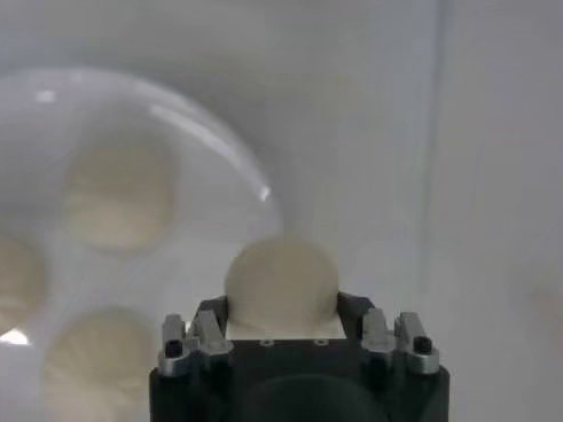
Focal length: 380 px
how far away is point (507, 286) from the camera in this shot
19.5 inches.

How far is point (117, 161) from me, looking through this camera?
11.7 inches.

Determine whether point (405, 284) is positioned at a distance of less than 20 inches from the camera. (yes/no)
Yes.

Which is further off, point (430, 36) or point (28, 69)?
Point (430, 36).

